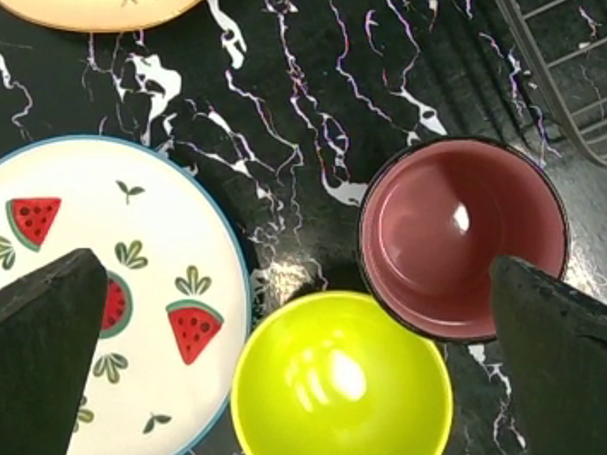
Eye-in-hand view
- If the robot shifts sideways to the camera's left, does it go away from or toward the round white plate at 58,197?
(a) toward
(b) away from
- a
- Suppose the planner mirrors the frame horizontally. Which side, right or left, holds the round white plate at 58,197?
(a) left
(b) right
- b
